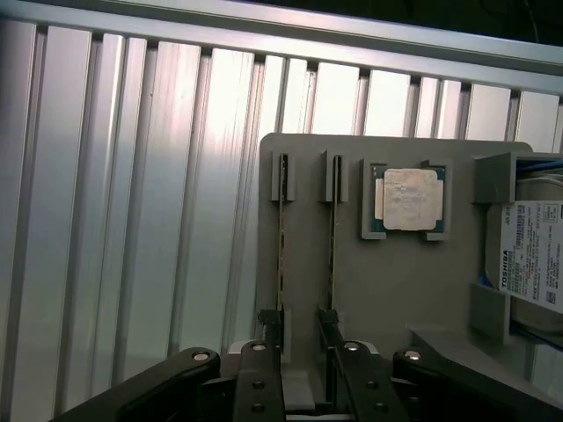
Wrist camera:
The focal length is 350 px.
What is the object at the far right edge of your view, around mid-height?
A Toshiba hard drive

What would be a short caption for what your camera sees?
Gripper above computer parts in a gray fixture

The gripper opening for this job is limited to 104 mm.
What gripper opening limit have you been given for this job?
104 mm

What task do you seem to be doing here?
Handling computer parts, apparently picking up or placing a thin upright board in a gray holder.

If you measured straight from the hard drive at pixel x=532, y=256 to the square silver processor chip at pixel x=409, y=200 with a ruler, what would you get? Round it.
roughly 8 centimetres

